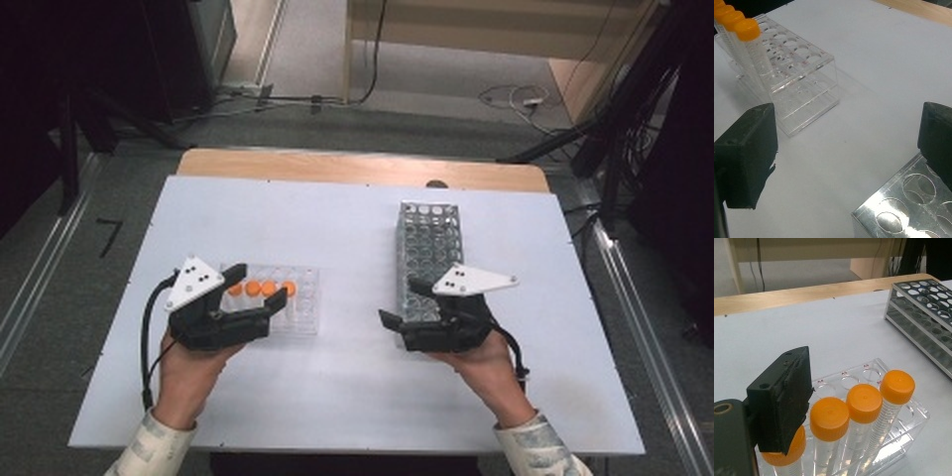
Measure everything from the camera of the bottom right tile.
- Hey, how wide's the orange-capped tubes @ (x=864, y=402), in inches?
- around 0.8 in
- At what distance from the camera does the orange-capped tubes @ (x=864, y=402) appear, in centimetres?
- around 11.9 cm
